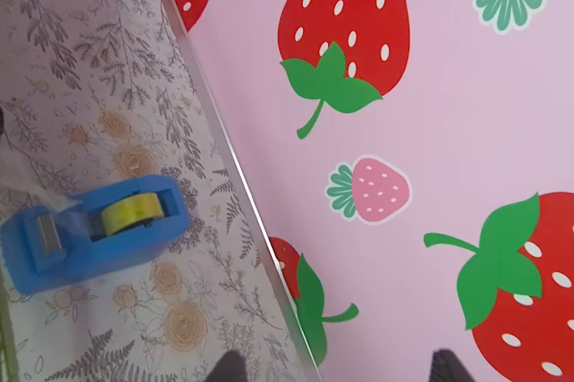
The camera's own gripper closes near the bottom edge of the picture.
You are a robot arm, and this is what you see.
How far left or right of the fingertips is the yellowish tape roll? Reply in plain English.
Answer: For the fingers to line up with the yellowish tape roll, the hand should shift 0.153 m left.
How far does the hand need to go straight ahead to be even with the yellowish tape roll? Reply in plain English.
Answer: Measured along the approach axis, the fingertips are short of the yellowish tape roll by 0.191 m.
